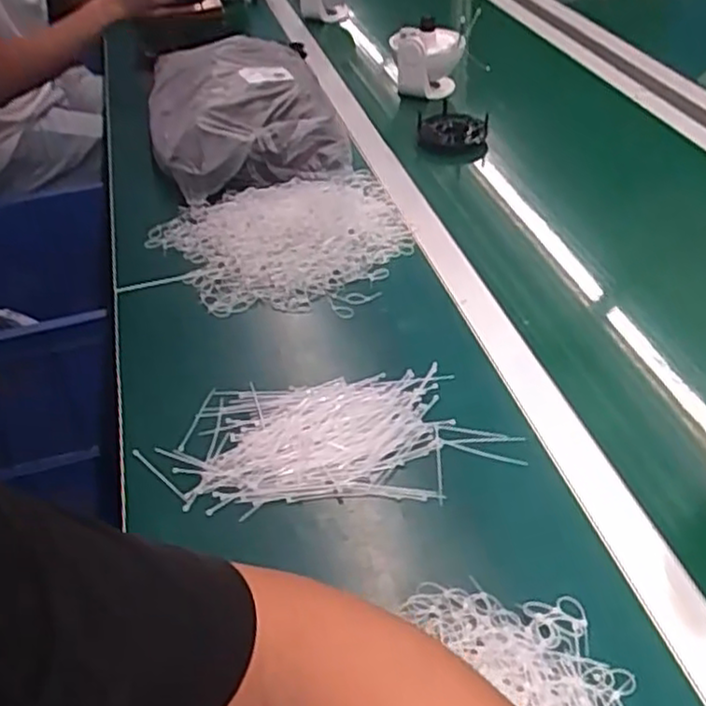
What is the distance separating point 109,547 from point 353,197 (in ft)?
2.145

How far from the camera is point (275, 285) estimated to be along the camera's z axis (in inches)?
29.82

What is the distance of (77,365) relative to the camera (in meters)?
1.013

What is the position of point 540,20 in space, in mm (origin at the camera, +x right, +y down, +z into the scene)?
(287, -511, 1098)

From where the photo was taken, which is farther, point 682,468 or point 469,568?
point 682,468

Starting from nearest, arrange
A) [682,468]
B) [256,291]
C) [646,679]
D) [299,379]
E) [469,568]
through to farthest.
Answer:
[646,679] < [469,568] < [682,468] < [299,379] < [256,291]

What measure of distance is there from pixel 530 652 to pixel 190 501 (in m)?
0.276

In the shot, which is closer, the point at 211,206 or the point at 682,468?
the point at 682,468

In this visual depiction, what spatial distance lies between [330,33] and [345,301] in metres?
0.906

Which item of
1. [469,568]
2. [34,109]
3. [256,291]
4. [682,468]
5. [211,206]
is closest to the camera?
[469,568]

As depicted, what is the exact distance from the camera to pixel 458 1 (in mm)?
1050

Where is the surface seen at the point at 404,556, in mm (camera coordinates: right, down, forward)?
(39, 152, 536)

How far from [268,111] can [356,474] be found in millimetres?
552

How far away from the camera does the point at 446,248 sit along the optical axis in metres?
0.807

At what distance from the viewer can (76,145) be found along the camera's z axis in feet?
4.119

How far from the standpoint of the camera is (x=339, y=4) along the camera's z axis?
4.218 ft

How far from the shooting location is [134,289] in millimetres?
771

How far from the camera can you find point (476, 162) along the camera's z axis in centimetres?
101.7

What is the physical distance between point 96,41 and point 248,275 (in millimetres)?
673

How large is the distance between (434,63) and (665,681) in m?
0.943

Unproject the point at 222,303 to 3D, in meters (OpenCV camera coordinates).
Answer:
(-0.136, -0.052, 0.747)

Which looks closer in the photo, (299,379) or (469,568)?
(469,568)

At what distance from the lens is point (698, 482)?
22.66 inches
